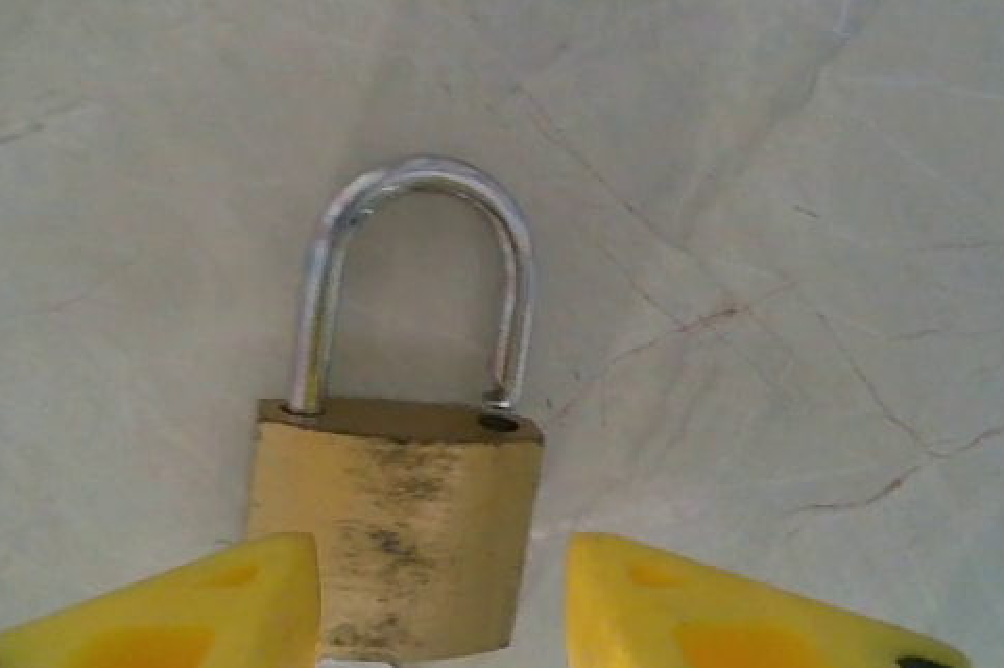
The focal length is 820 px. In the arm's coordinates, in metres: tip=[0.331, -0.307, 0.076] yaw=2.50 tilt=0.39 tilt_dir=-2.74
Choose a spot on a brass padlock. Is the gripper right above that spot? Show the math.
Brass padlock: pixel (414, 493)
Spot straight below the gripper: (394, 467)
Error right in the picture ≈ 0.003 m
Error up in the picture ≈ -0.004 m
Picture right, in the arm's axes = (cos(yaw), sin(yaw)) = (cos(2.50), sin(2.50)) = (-0.801, 0.598)
Picture up, in the arm's axes = (-sin(yaw), cos(yaw)) = (-0.598, -0.801)
Move = error right · picture right + error up · picture up = 0.003 · (-0.801, 0.598) + (-0.004) · (-0.598, -0.801) = (0.000, 0.005) m
New position = tip + move = (0.331, -0.307) + (0.000, 0.005) = (0.331, -0.302) m
Length of the move = √(0.000² + 0.005²) = 0.005 m
Lined up (within 0.02 m)? 0.005 < 0.02, so yes
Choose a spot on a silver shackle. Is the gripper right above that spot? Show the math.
Silver shackle: pixel (445, 176)
Spot straight below the gripper: (394, 467)
Error right in the picture ≈ 0.011 m
Error up in the picture ≈ 0.045 m
Picture right, in the arm's axes = (cos(yaw), sin(yaw)) = (cos(2.50), sin(2.50)) = (-0.801, 0.598)
Picture up, in the arm's axes = (-sin(yaw), cos(yaw)) = (-0.598, -0.801)
Move = error right · picture right + error up · picture up = 0.011 · (-0.801, 0.598) + 0.045 · (-0.598, -0.801) = (-0.036, -0.029) m
New position = tip + move = (0.331, -0.307) + (-0.036, -0.029) = (0.295, -0.336) m
Length of the move = √((-0.036)² + (-0.029)²) = 0.046 m
Lined up (within 0.02 m)? 0.046 ≥ 0.02, so no
